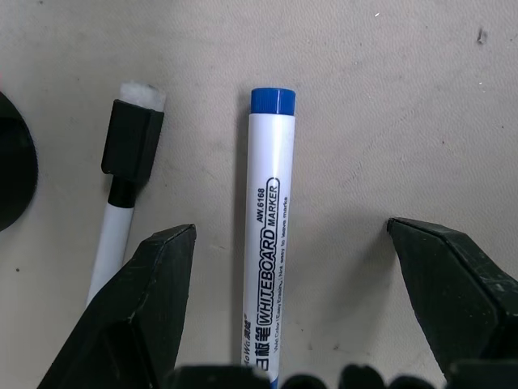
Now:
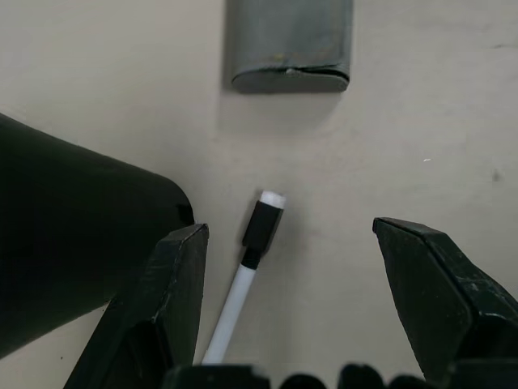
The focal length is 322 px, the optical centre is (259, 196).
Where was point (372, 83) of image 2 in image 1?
out of view
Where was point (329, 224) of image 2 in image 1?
[237, 128]
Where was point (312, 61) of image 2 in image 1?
out of view
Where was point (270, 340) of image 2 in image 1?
hidden
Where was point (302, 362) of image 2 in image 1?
[217, 320]
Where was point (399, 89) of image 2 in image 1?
out of view
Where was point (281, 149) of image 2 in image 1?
[149, 8]
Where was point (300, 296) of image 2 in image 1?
[205, 236]
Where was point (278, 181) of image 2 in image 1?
[150, 64]
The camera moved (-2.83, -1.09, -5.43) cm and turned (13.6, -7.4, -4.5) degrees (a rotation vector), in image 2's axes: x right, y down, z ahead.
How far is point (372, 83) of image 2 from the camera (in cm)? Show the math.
Match in image 1: out of view, so can't triangulate
Depth by eye ≈ 15.9 cm
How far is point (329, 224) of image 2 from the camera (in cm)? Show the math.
Match in image 1: (237, 128)
Lens distortion: small
Corrected for the turn = (237, 128) rotated by (-13.6, 7.4, 4.5) degrees = (281, 206)
Disparity in x = 281 − 329 = -48 px
Pixels from centre = 281 − 259 = 22 px
Depth = (focal length × move right − pixels from centre × move ahead) / disparity = (322 × (-2.83) − 22 × (-5.43)) / (-48) = (-911.26 − (-119.46)) / (-48) = -791.8 / (-48) = 16.5 cm
